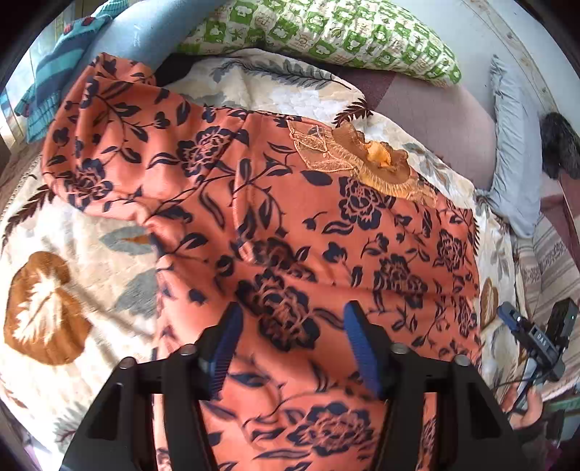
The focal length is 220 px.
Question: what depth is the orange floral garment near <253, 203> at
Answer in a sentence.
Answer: The camera is separated from the orange floral garment near <253, 203> by 19.8 centimeters.

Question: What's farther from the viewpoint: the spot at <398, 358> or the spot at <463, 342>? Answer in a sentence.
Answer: Given the spot at <398, 358> and the spot at <463, 342>, the farther one from the lens is the spot at <463, 342>.

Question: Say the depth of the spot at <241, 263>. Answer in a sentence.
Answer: In camera coordinates, the spot at <241, 263> has a depth of 18.1 centimeters.

